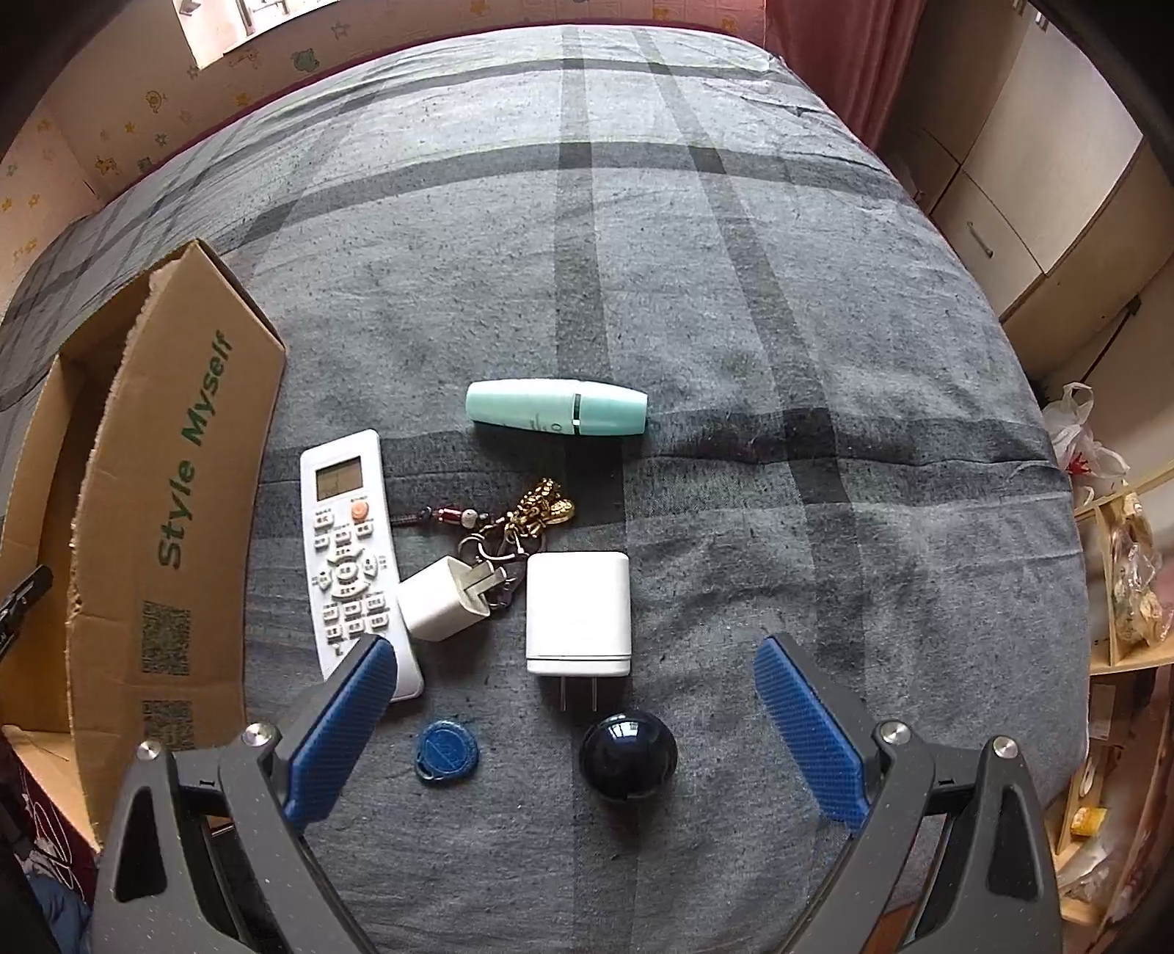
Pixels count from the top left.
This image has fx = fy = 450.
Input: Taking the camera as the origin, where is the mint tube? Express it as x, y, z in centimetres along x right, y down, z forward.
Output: (-0.9, -4.6, 20.4)
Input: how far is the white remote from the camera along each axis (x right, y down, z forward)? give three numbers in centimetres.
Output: (-10.4, 1.9, 19.1)
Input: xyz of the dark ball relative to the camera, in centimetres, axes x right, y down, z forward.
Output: (1.7, 8.6, 14.3)
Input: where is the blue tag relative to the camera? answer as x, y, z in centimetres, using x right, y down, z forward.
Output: (-5.7, 10.5, 17.0)
